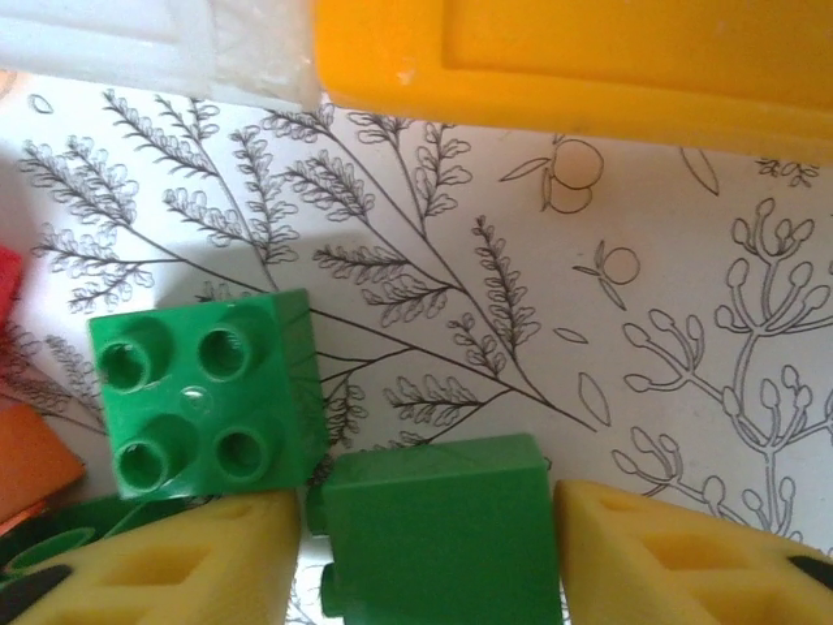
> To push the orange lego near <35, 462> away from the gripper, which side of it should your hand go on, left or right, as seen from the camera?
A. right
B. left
A
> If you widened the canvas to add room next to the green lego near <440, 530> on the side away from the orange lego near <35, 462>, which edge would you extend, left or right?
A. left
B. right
B
